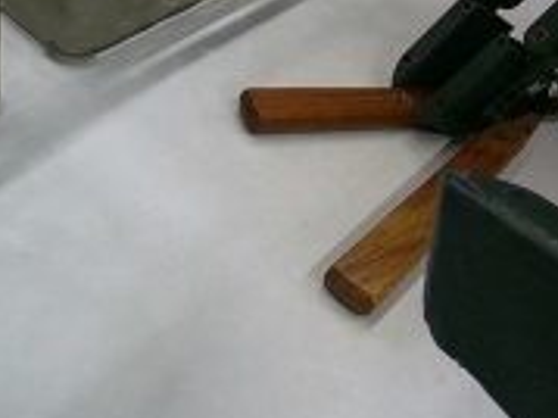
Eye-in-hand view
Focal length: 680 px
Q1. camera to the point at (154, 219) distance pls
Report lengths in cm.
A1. 19.8 cm

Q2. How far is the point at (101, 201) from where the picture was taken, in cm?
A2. 19.6 cm

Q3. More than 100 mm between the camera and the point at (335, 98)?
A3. yes

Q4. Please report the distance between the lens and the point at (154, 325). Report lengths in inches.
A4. 6.9 in

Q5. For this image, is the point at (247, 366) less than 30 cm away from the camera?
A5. yes

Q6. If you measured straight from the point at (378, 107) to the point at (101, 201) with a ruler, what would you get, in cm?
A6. 10.7 cm

